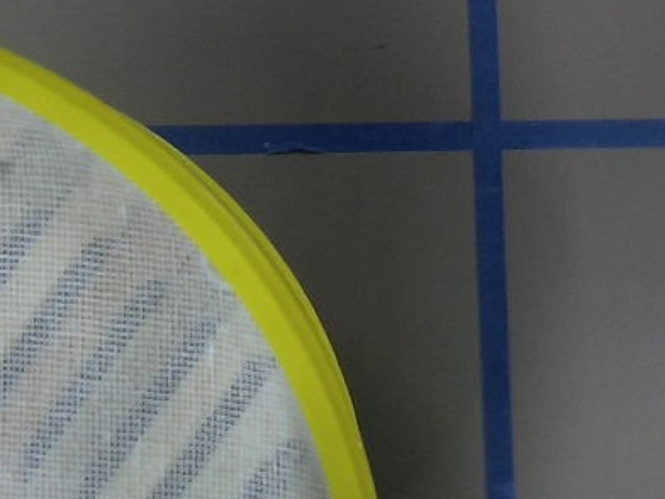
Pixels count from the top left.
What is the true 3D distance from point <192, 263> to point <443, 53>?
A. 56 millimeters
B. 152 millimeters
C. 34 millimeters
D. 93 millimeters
B
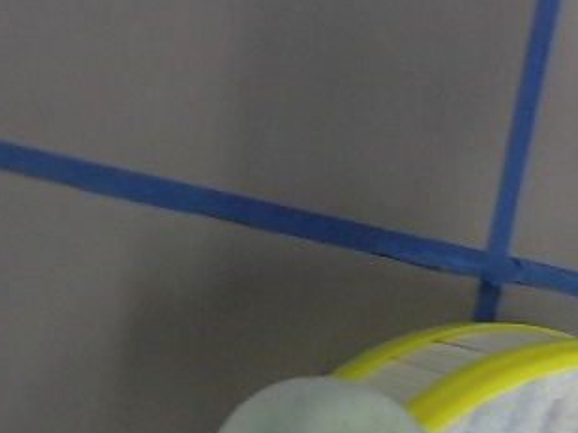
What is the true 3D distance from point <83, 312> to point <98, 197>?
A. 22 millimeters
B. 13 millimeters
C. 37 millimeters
C
